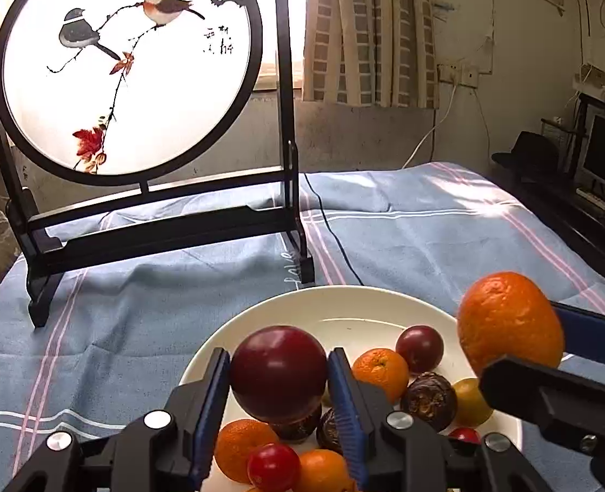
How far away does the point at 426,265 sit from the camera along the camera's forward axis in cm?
39.9

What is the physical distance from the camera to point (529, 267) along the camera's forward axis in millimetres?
386

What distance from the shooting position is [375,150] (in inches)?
44.12

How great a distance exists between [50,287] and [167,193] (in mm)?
209

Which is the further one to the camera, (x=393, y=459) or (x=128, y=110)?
(x=128, y=110)

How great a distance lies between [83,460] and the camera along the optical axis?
55 millimetres

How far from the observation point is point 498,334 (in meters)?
0.082

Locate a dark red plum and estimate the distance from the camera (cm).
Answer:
[278, 372], 10.3 cm

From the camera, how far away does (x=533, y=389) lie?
0.068m

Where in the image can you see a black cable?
[343,250]

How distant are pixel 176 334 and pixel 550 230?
0.587 metres

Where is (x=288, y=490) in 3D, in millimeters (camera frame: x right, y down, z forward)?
(-6, 150, 165)

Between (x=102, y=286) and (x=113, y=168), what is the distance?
0.479 feet

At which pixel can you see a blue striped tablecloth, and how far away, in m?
(417, 228), 0.477 m

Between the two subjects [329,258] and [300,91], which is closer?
[329,258]

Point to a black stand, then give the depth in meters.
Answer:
[131,81], 0.283 meters

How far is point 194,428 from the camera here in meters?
0.070

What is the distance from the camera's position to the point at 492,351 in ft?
0.273

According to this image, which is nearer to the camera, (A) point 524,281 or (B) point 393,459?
(B) point 393,459

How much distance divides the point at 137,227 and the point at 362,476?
37.7cm

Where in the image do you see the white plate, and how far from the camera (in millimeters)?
(335, 300), 304 millimeters

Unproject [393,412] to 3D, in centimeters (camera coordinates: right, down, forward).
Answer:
(2.5, 4.4, 7.9)
